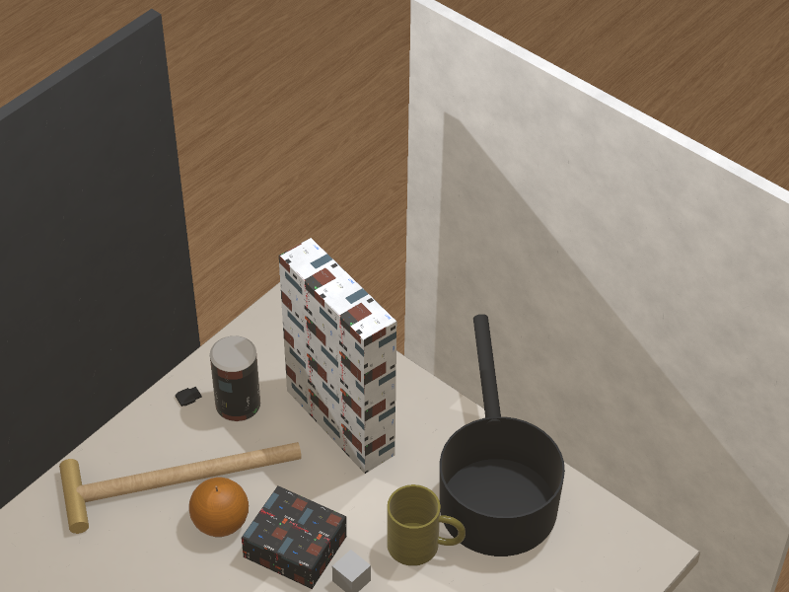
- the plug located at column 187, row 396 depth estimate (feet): 8
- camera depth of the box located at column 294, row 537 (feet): 8
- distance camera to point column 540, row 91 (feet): 8
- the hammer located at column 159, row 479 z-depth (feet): 8
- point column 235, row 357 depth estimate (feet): 8
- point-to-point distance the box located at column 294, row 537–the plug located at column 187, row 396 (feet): 1
